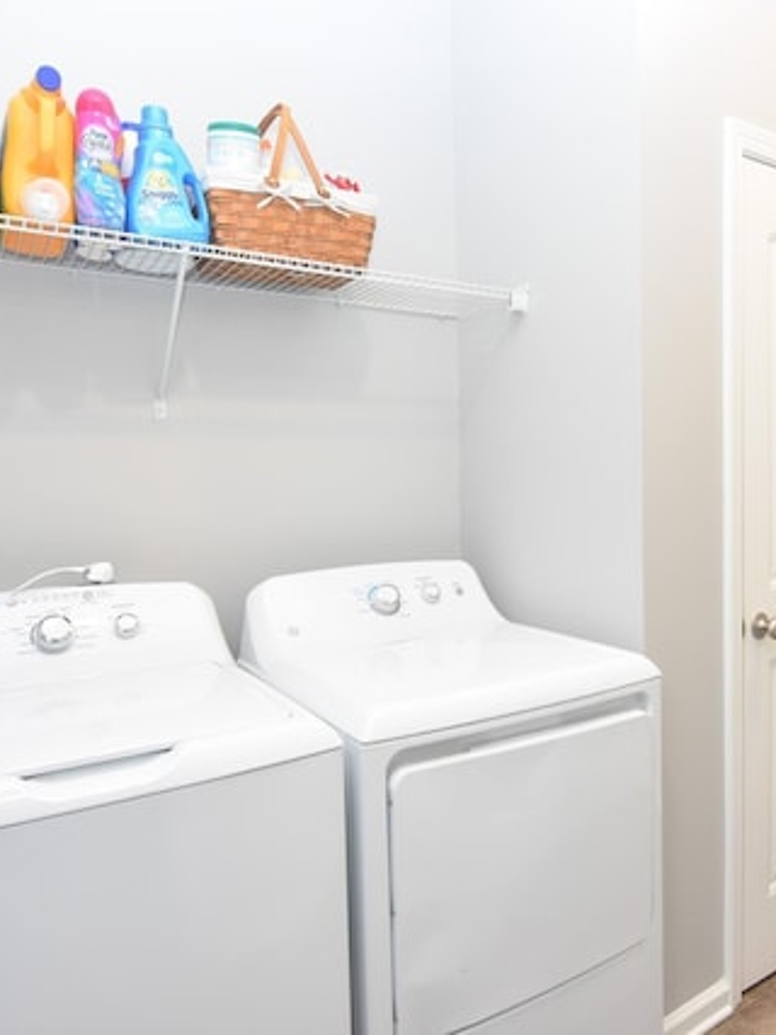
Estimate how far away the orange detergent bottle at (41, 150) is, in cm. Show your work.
Opposite edges: (37, 67), (36, 259)
Actual size: about 33.4 cm
Size in pixels = sqrt((37 - 36)^2 + (259 - 67)^2) = 192 px
Focal length: about 750 px
Distance from the camera = focal length * actual size / size in pixels = 750 * 33.4 / 192 = 130.5 cm
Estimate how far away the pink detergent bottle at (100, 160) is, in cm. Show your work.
Opposite edges: (100, 89), (100, 230)
Actual size: about 25.7 cm
Size in pixels = 230 - 89 = 141 px
Distance from the camera = focal length * actual size / size in pixels = 750 * 25.7 / 141 = 136.7 cm
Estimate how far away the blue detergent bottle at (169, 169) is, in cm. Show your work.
Opposite edges: (162, 106), (162, 240)
Actual size: about 25.4 cm
Size in pixels = 240 - 106 = 134 px
Distance from the camera = focal length * actual size / size in pixels = 750 * 25.4 / 134 = 142.2 cm
